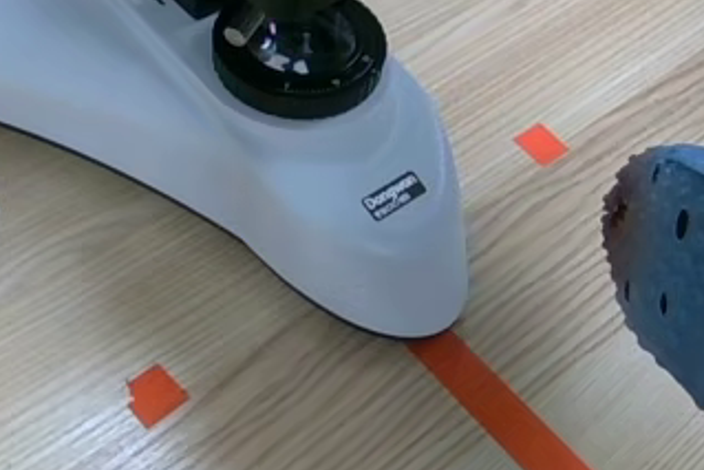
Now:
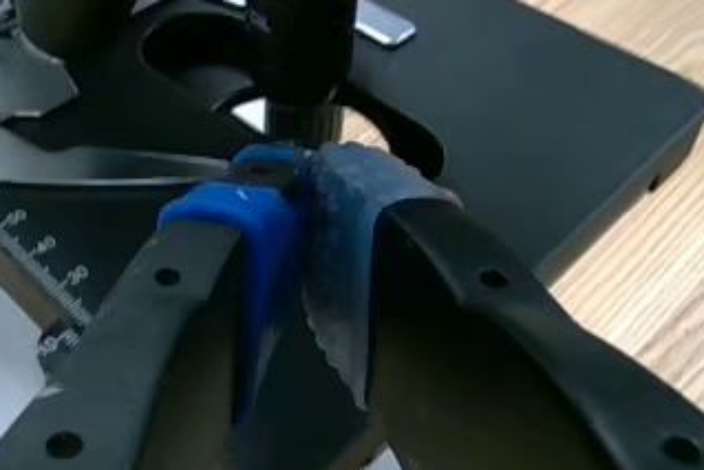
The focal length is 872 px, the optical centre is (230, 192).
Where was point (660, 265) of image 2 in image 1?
[647, 49]
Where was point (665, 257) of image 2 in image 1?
[652, 43]
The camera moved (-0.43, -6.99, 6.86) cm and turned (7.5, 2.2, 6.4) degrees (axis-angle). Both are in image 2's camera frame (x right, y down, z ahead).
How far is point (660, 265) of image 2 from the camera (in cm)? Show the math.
Same point in image 1: (647, 49)
Lens distortion: small
Corrected for the turn = (647, 49) rotated by (-7.5, -2.2, -6.4) degrees = (589, 124)
Shift in y = 124 − 265 = -141 px
Pixels from centre = 124 − 192 = -68 px
Depth = (focal length × move down − pixels from centre × move ahead) / shift = (872 × (-6.99) − (-68) × 6.86) / (-141) = (-6095.28 − (-466.48)) / (-141) = -5628.8 / (-141) = 39.9 cm
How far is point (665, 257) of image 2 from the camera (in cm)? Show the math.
Same point in image 1: (652, 43)
Lens distortion: small
Corrected for the turn = (652, 43) rotated by (-7.5, -2.2, -6.4) degrees = (593, 117)
Shift in y = 117 − 257 = -140 px
Pixels from centre = 117 − 192 = -75 px
Depth = (focal length × move down − pixels from centre × move ahead) / shift = (872 × (-6.99) − (-75) × 6.86) / (-140) = (-6095.28 − (-514.5)) / (-140) = -5580.78 / (-140) = 39.9 cm
